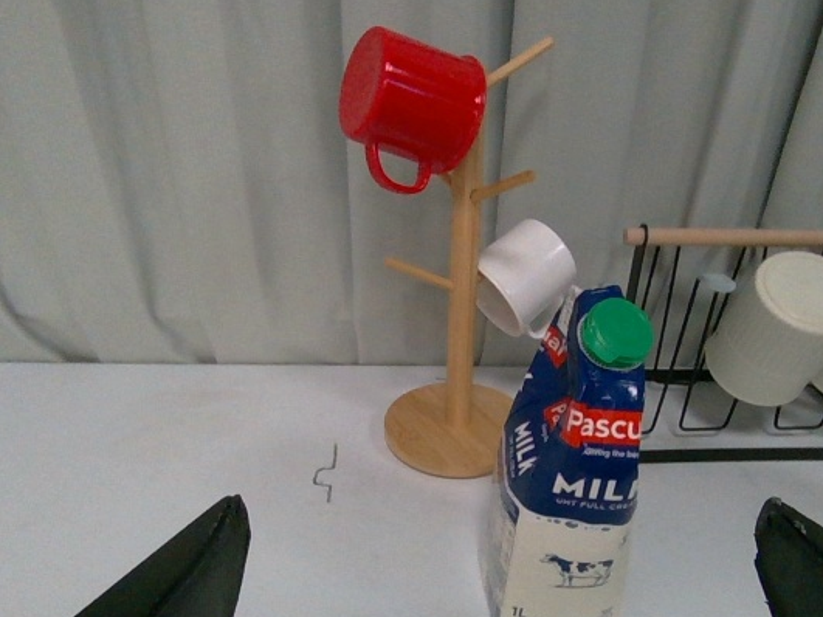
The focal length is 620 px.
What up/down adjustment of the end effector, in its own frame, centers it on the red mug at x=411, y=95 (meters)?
Go 0.030 m up.
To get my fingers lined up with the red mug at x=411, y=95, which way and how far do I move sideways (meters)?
Around 0.021 m to the left.
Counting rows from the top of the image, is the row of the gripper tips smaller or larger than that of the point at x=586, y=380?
The row number is larger for the gripper tips.
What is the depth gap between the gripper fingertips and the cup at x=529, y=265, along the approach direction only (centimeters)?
36.4 cm forward.
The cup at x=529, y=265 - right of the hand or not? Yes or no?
Yes.
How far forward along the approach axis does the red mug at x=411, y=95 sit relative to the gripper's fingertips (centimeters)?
Around 30.6 cm forward.
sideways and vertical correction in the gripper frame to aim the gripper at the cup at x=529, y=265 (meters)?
Go 0.063 m to the right and 0.093 m down.
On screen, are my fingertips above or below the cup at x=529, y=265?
The fingertips appear below the cup at x=529, y=265 in the picture.
